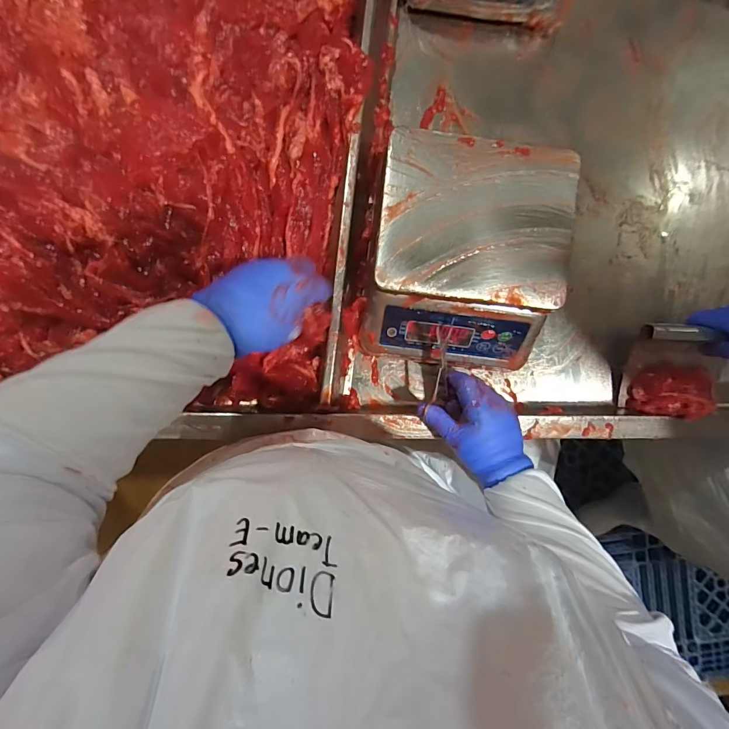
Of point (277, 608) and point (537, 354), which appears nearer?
point (277, 608)

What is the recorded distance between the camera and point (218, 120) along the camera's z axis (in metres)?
0.484

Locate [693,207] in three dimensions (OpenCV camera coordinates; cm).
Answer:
(49.9, -23.9, 57.6)

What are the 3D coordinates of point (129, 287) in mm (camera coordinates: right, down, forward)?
(-305, -100, 494)

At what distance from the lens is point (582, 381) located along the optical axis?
576 millimetres

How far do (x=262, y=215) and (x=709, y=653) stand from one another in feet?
5.715

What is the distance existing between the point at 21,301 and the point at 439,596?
0.596 meters

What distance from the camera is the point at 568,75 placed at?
22.49 inches

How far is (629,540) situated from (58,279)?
1.500 m

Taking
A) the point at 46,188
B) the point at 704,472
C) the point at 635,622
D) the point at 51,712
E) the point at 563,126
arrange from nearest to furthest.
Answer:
the point at 51,712
the point at 635,622
the point at 46,188
the point at 563,126
the point at 704,472

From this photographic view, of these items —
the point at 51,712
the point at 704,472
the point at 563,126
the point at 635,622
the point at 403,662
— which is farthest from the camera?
the point at 704,472

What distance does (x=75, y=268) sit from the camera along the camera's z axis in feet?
1.598

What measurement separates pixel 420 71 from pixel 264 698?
70.8 cm

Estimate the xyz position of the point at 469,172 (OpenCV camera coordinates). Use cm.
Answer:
(12.1, -22.1, 43.8)

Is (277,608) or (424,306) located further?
(424,306)

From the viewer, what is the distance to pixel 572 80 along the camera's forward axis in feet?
1.869

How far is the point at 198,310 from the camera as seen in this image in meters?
0.332

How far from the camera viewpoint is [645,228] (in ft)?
1.874

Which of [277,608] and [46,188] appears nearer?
[277,608]

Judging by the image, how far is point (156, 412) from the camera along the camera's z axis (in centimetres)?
30.1

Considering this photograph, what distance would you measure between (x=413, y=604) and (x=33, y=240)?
0.587 metres

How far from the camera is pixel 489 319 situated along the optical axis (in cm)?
47.6

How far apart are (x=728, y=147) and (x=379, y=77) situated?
0.549 m
